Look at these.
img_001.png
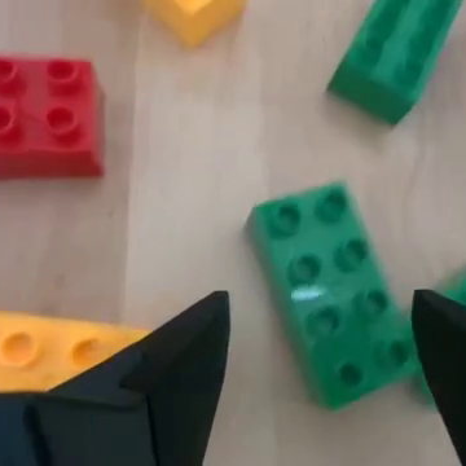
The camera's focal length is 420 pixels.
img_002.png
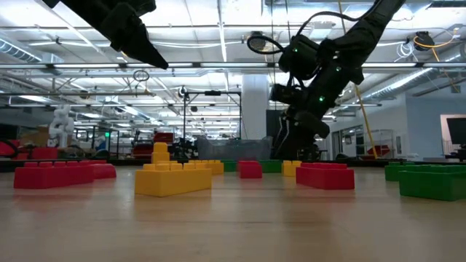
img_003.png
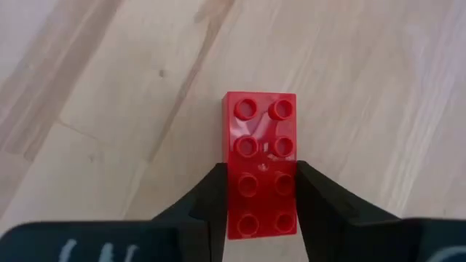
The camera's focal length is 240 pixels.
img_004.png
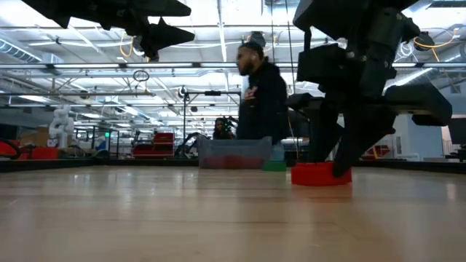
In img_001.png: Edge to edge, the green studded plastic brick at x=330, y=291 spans 1.3 inches.
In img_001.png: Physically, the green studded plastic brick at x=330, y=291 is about 2.4 inches in length.
